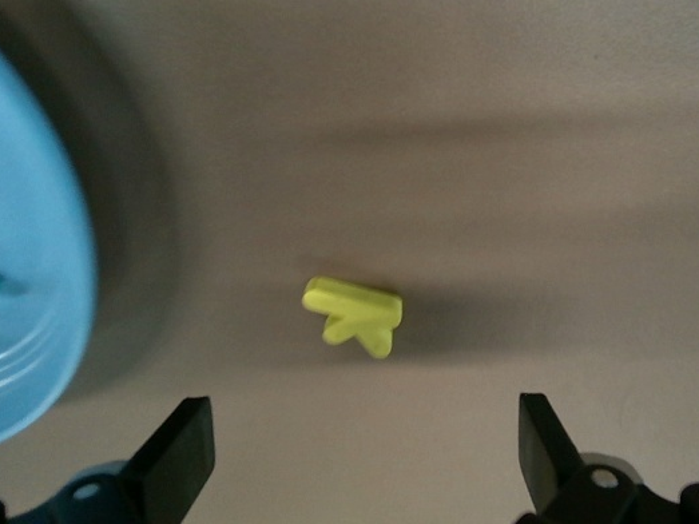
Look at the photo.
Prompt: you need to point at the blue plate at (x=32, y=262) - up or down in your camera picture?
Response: up

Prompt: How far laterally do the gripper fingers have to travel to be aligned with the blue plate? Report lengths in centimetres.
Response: 11 to the left

